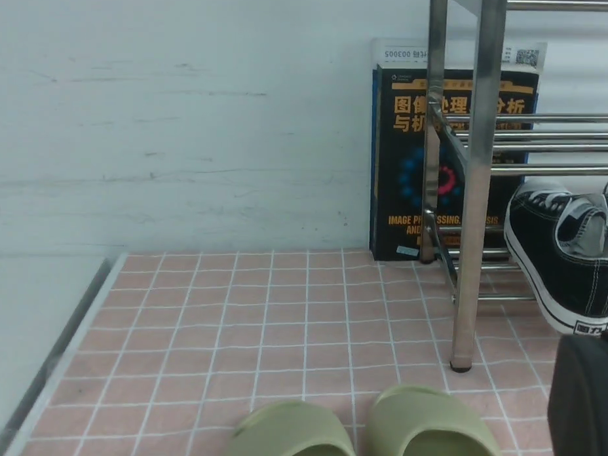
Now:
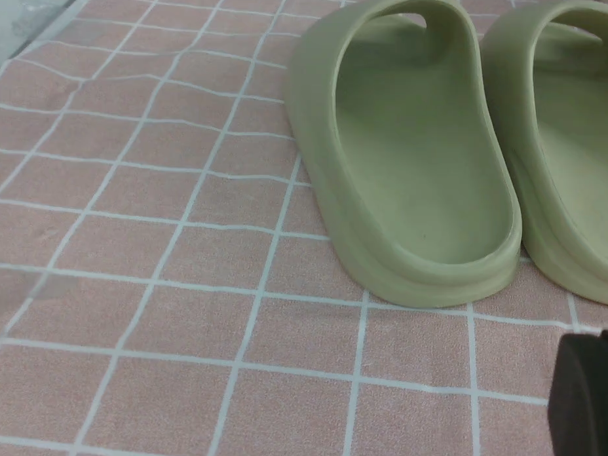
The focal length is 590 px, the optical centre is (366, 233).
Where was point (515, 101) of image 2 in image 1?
out of view
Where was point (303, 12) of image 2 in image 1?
[224, 393]
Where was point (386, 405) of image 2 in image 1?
out of view
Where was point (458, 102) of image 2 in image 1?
out of view
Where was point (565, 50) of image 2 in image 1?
[428, 438]
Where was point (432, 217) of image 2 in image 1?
out of view
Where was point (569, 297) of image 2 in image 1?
out of view
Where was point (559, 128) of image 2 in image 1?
out of view
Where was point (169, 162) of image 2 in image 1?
out of view
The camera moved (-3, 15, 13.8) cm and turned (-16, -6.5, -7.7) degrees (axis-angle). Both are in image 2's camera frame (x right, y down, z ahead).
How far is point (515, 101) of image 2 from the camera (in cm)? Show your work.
Same point in image 1: out of view, so can't triangulate
Estimated depth ≈ 31.9 cm
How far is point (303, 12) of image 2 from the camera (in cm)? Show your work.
Same point in image 1: (224, 393)
Lens distortion: small
Corrected for the turn = (224, 393) rotated by (16, 6.5, 7.7) degrees = (288, 208)
Shift in y = 208 - 12 = 196 px
Pixels from centre = 208 - 233 = -25 px
Depth = (focal length × move down - pixels from centre × move ahead) / shift = (590 × 15 - (-25) × 13.8) / 196 = (8850 - (-345)) / 196 = 9195 / 196 = 46.9 cm
